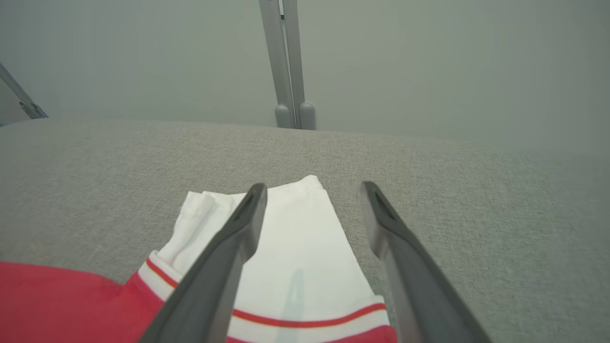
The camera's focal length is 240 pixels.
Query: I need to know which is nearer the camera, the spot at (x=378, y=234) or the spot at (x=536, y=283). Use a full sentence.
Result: Of the spot at (x=378, y=234) and the spot at (x=536, y=283), the shallower in depth is the spot at (x=378, y=234).
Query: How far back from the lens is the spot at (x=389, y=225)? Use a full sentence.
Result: The camera sees the spot at (x=389, y=225) at a depth of 82 millimeters.
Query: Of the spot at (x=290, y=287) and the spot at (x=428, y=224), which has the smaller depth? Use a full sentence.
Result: Depth-wise, of the spot at (x=290, y=287) and the spot at (x=428, y=224), the nearer is the spot at (x=290, y=287).
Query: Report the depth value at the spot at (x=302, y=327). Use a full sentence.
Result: In camera coordinates, the spot at (x=302, y=327) has a depth of 132 millimeters.
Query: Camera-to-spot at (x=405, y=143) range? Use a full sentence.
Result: As far as I can tell, the spot at (x=405, y=143) is 280 millimeters from the camera.
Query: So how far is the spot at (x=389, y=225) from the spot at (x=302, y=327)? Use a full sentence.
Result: The distance from the spot at (x=389, y=225) to the spot at (x=302, y=327) is 91 millimeters.
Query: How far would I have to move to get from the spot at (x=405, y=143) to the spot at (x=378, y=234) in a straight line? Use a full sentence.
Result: The 3D distance between the spot at (x=405, y=143) and the spot at (x=378, y=234) comes to 225 millimeters.
